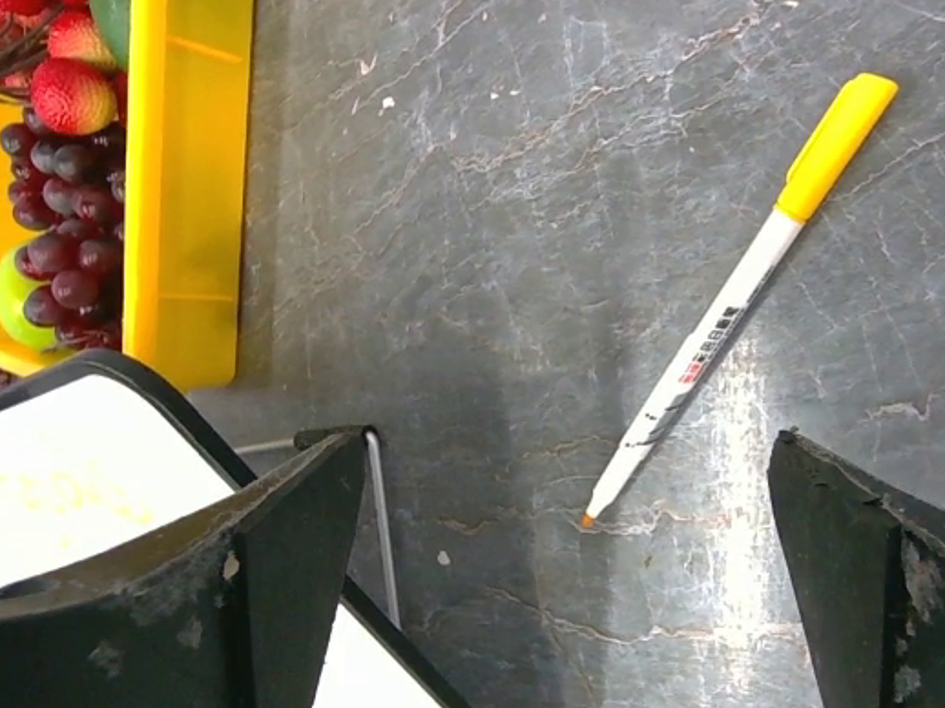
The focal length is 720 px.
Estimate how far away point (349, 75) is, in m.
0.335
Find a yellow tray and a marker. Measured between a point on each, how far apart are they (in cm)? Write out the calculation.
Yellow tray: pixel (190, 39), depth ≈ 34.6 cm
Marker: pixel (867, 93), depth ≈ 19.3 cm
Difference across the image ≈ 28.1 cm
Depth difference = 34.6 - 19.3 = 15.3 cm
Distance = √(difference across the image² + depth difference²) = √(28.1² + 15.3²) = 32.0 cm
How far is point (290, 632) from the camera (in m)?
0.111
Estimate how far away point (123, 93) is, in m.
0.379
